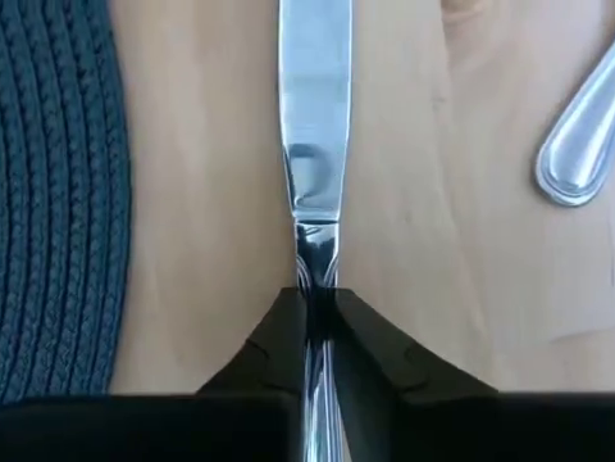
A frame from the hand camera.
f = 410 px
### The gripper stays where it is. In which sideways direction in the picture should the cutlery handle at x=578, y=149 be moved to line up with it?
left

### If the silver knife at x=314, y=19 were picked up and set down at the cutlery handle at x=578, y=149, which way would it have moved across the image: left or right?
right

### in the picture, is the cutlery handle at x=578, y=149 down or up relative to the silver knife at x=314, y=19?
down

